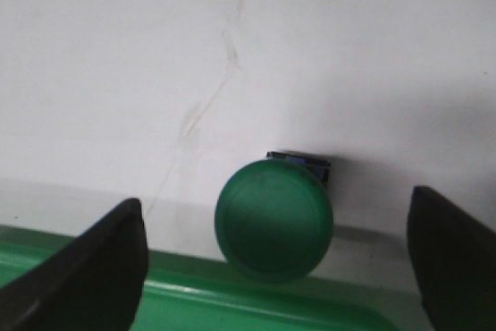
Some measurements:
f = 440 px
the green button distance along gripper axis ... 2cm
